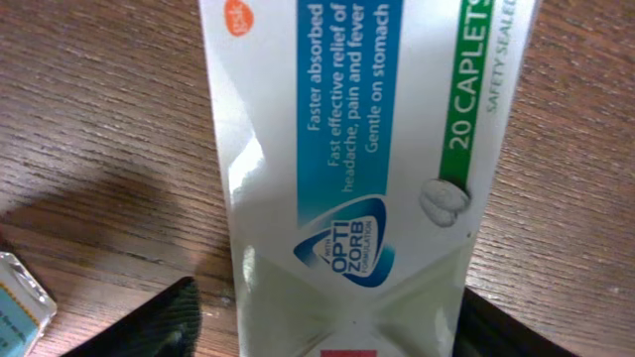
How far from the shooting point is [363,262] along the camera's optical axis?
62 mm

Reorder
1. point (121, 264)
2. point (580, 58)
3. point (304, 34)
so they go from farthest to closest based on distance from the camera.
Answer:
point (121, 264) > point (580, 58) > point (304, 34)

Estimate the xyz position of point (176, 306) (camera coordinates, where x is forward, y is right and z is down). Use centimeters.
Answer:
(8.0, -3.6, 3.2)

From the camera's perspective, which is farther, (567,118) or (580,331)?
(580,331)

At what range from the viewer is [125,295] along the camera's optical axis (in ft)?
0.341

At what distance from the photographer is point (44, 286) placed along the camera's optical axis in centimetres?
10.3

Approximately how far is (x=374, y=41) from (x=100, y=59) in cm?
7.1

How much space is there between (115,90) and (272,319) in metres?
0.070

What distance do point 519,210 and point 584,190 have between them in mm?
18

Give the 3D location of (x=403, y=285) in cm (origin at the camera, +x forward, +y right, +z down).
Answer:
(6.4, 1.7, 2.1)

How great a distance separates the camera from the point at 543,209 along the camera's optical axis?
92mm

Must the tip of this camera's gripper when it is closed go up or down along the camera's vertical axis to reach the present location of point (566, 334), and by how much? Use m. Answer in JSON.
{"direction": "down", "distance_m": 0.018}

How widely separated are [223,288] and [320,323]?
0.154ft

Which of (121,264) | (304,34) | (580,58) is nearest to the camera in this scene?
(304,34)

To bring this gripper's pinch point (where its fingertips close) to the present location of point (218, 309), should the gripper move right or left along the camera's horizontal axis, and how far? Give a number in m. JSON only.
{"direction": "left", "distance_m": 0.032}

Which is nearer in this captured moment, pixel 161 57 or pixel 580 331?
pixel 161 57

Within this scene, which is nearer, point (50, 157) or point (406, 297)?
point (406, 297)

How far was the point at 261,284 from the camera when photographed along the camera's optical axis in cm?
6.7

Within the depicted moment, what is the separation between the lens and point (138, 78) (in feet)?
0.269

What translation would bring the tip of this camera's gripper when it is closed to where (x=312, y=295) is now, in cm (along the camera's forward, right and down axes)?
(-3.0, 0.0, -1.0)

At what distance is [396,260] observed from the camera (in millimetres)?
62

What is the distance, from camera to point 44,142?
88 millimetres

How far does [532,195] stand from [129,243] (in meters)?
0.119

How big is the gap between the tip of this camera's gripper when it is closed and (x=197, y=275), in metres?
0.037

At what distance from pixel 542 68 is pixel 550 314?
78mm

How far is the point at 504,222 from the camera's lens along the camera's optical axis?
93 mm

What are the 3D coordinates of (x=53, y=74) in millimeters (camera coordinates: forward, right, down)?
(82, -68, -27)
